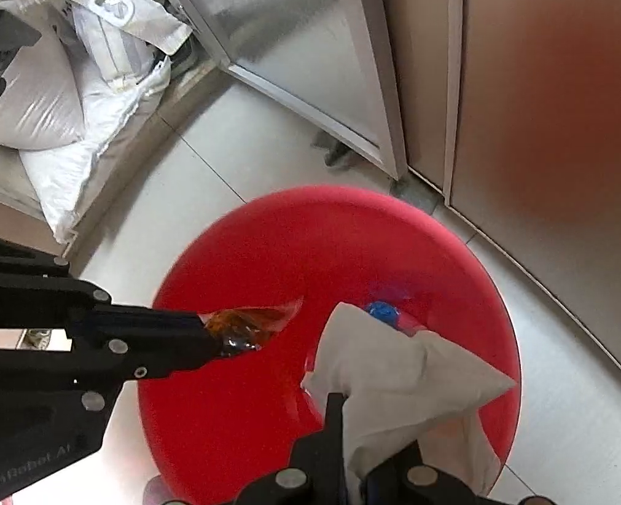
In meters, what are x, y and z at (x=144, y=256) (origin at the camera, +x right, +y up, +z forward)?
(-0.251, 0.001, 0.525)

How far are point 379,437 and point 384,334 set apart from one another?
0.109 ft

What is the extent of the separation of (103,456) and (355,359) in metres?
0.570

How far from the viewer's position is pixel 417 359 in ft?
0.308

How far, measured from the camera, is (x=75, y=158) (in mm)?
408

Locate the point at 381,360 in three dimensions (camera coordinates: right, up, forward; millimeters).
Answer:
(19, -29, 98)

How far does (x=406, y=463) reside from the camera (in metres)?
0.075

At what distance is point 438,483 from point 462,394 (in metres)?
0.029

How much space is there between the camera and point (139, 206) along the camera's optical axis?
54.6 cm

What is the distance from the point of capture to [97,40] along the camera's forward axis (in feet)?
1.100

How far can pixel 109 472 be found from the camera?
0.448m

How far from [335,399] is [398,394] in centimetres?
2.1

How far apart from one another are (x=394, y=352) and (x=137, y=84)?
0.465 metres

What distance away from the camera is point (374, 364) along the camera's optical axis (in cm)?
9.7

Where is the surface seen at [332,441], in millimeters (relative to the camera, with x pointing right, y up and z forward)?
(5, -47, 85)

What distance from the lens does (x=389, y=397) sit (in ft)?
0.287

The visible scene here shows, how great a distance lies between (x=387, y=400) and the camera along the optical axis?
0.087 metres
